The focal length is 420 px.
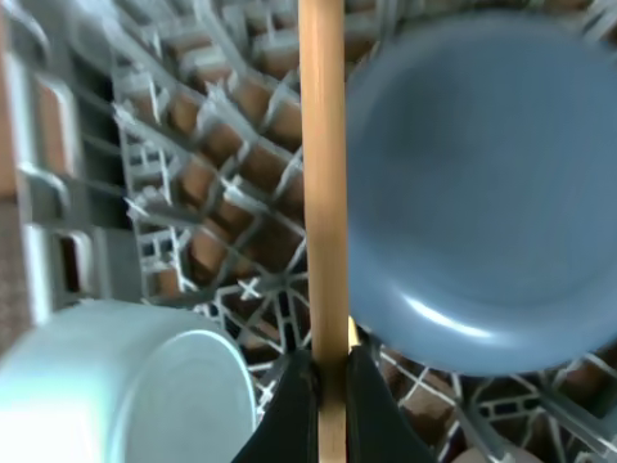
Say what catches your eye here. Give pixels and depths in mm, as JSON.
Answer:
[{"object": "white bowl", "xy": [98, 385], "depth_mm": 144}, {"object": "blue bowl", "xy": [509, 193], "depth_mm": 183}]

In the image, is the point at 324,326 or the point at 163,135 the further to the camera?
the point at 163,135

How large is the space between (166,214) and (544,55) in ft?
0.710

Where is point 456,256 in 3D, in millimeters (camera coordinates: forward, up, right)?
(185, -11, 67)

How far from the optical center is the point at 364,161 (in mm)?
197

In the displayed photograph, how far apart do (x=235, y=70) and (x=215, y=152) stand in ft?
0.200

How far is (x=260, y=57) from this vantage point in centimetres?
30.9

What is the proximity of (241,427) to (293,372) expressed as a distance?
0.434ft

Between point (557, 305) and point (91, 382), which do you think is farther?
point (557, 305)

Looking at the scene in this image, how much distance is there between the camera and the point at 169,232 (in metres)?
0.305

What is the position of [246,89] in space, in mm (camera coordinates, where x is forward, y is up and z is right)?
(309, 104, -45)

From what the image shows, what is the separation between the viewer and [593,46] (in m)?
0.186

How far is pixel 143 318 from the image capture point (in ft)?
0.554

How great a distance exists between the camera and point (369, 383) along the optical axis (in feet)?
0.238

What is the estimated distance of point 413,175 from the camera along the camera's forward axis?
19.0 centimetres

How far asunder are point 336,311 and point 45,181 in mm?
221

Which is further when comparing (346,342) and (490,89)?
(490,89)

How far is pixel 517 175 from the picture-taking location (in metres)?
0.184
